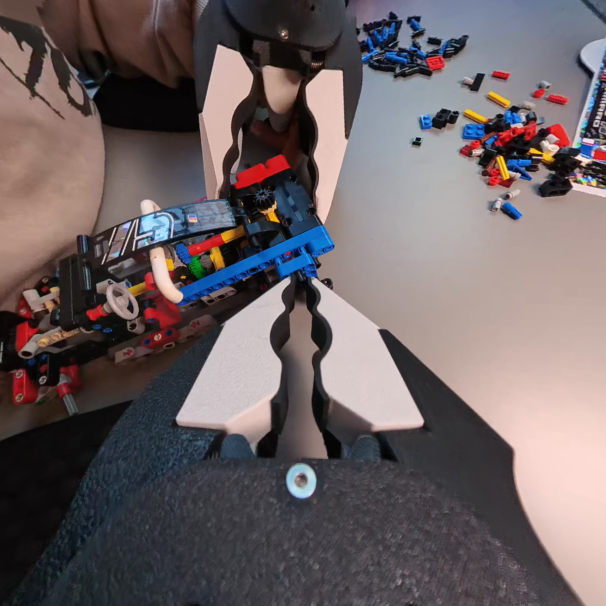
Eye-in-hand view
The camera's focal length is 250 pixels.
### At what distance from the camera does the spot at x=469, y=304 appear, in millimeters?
176 mm

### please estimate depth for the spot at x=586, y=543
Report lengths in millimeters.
125 mm

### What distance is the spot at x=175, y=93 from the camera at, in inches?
11.1 in

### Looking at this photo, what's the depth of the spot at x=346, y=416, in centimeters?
6.8 cm

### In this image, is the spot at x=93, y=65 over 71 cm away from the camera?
No

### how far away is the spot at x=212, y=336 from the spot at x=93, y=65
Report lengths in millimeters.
411 mm

